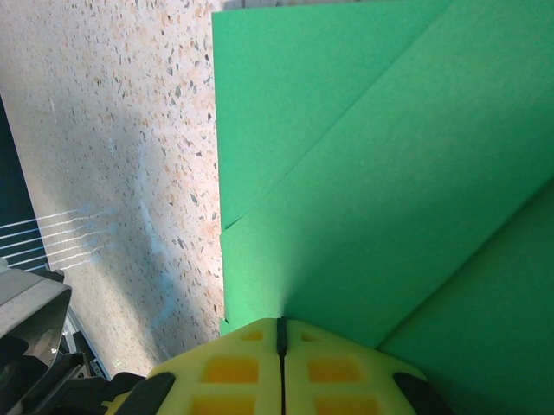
(1) Depth comparison between the spot at (29, 17) and the spot at (413, 281): which is farther? Answer in JSON.
Solution: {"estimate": "spot at (29, 17)"}
(2) How far is the spot at (202, 86) from where the picture was taken, in cm? Answer in JSON.
Solution: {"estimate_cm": 9.6}
(3) Find the depth of the spot at (190, 35). [cm] Answer in JSON.
Solution: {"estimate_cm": 9.4}
(4) Along the viewing direction, how far away is the spot at (281, 233), in cm? Answer in JSON.
Solution: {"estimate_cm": 8.5}
(5) So how far is the spot at (190, 35) from the spot at (292, 84), in cm? Answer in JSON.
Solution: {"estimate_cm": 4.3}
(6) Depth estimate for the spot at (292, 84), please. [cm] Answer in JSON.
Solution: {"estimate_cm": 7.0}
(7) Find the distance between the spot at (179, 146) and the camera. [cm] Answer in JSON.
Solution: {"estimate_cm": 11.5}
